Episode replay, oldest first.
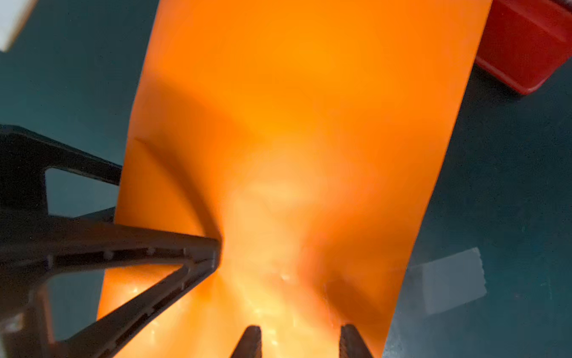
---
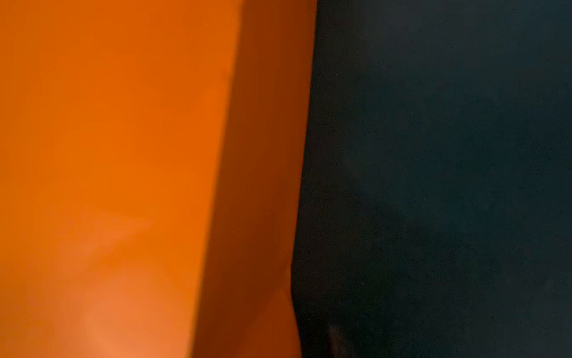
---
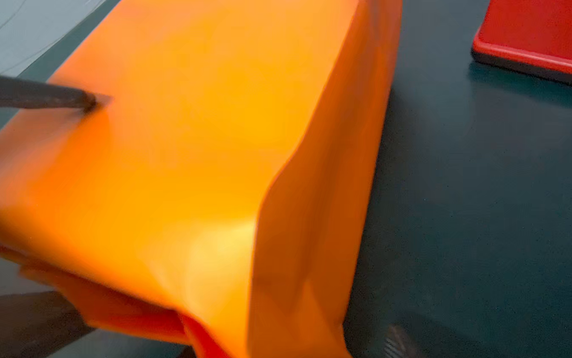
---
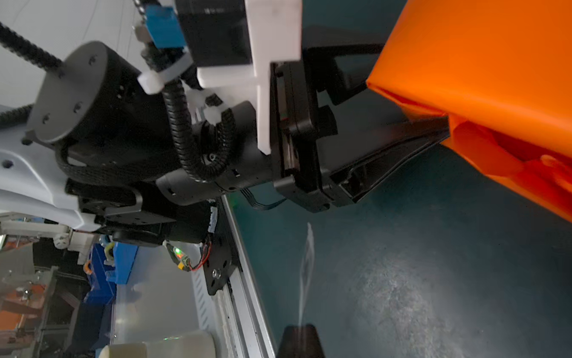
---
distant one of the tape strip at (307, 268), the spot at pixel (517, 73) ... the tape strip at (307, 268)
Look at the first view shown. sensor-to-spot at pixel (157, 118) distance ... 13.9 centimeters
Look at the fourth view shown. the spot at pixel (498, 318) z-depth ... 15.1 centimeters
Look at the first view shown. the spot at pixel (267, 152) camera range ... 12.3 centimeters
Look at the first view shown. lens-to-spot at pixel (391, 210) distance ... 11.3 centimeters
